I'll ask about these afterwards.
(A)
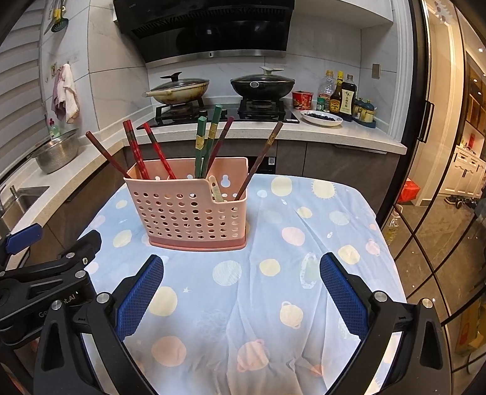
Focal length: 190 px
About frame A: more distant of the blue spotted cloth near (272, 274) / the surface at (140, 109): The surface at (140, 109).
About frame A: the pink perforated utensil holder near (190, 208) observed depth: 27.6 cm.
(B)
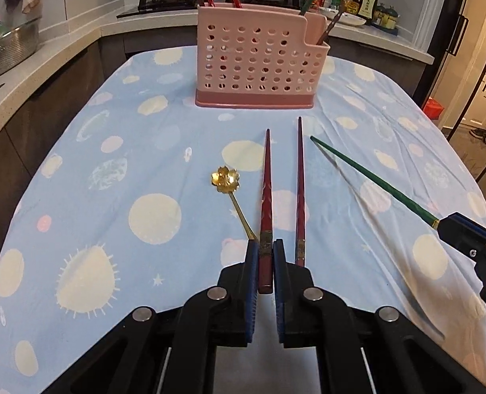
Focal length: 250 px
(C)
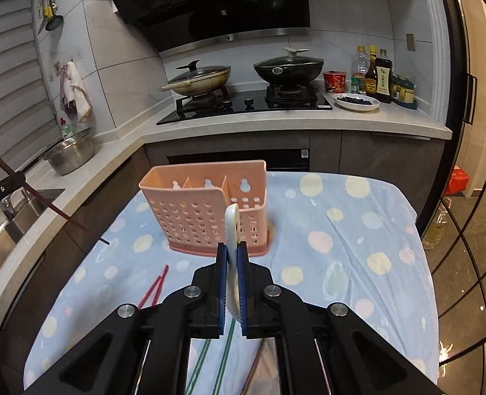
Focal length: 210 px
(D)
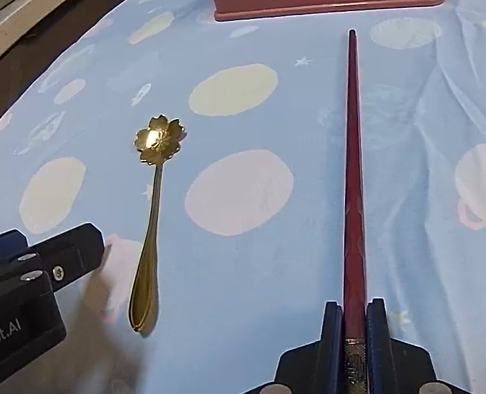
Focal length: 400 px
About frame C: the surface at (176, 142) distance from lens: 83.3 cm.
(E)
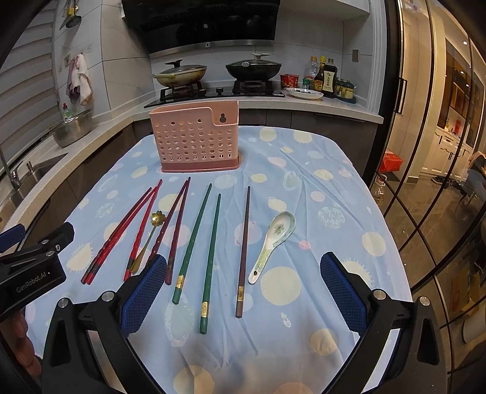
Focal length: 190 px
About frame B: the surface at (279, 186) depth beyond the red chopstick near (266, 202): 3.8 cm.
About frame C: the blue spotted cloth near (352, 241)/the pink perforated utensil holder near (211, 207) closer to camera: The pink perforated utensil holder.
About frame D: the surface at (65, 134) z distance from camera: 27.1 cm.
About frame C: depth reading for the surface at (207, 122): 78.2 cm.
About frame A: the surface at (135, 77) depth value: 91.3 cm.
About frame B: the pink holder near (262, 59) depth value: 28.8 cm.
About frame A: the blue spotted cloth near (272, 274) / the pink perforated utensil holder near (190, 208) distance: 16.4 cm.
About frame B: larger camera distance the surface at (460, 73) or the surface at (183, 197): The surface at (460, 73).
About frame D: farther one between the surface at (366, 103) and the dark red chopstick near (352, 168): The surface at (366, 103).
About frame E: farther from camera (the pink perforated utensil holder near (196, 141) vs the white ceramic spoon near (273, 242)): The pink perforated utensil holder.
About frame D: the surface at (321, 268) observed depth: 13.9 cm.
